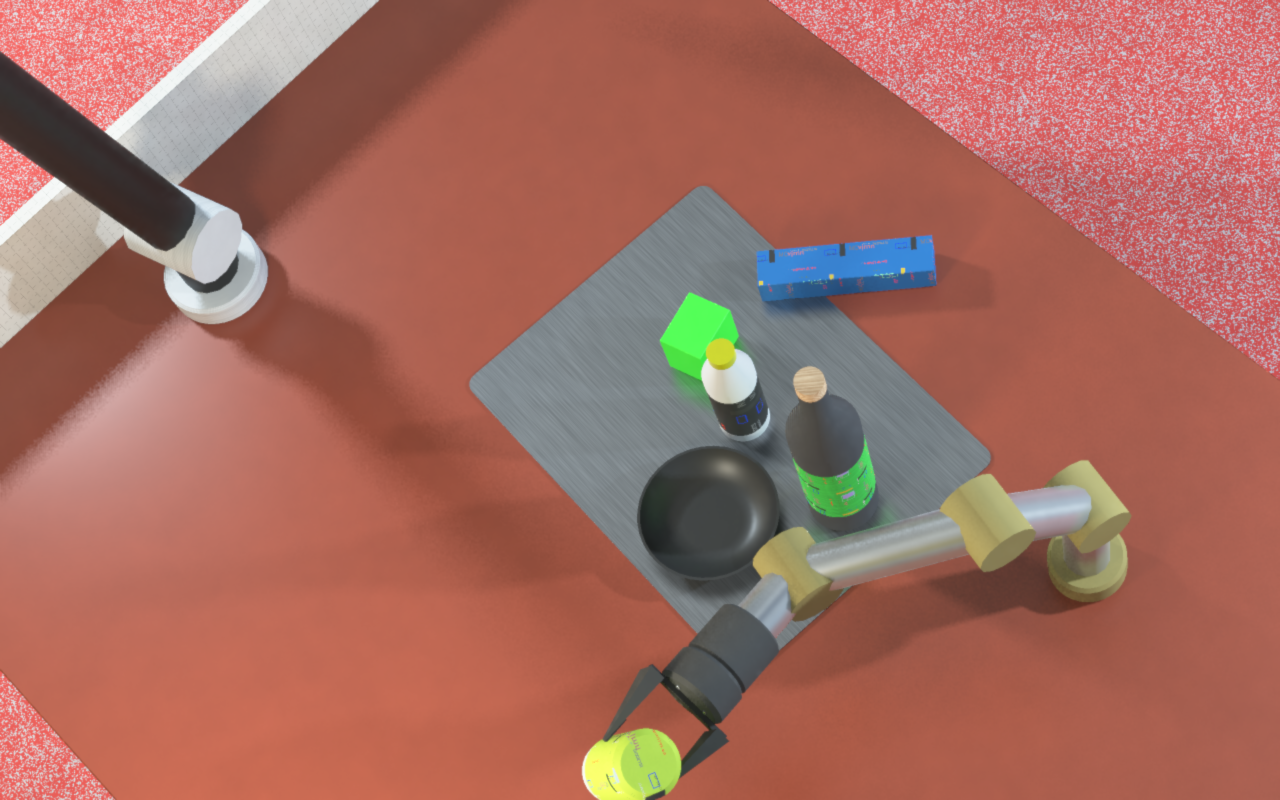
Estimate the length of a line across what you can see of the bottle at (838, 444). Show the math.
True span ≈ 7.2 cm
Edges: (793, 457), (864, 438)
Span in pixels = √((864 − 793)² + (457 − 438)²) = 73 px
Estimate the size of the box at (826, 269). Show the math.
True span ≈ 19.5 cm
Edges: (757, 276), (934, 260)
Span in pixels = √((934 − 757)² + (276 − 260)²) = 178 px
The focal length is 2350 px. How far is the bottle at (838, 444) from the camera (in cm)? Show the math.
Depth = focal length × true span / span in pixels = 2350 × 7.2 / 73 = 231.8 cm
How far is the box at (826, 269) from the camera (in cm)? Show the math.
Depth = focal length × true span / span in pixels = 2350 × 19.5 / 178 = 257.4 cm
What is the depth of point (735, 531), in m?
2.51
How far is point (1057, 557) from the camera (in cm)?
240.4
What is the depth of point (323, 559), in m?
2.60
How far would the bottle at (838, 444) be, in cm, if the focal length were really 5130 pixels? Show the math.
Depth = focal length × true span / span in pixels = 5130 × 7.2 / 73 = 506.0 cm
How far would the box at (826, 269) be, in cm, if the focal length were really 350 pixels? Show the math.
Depth = focal length × true span / span in pixels = 350 × 19.5 / 178 = 38.3 cm
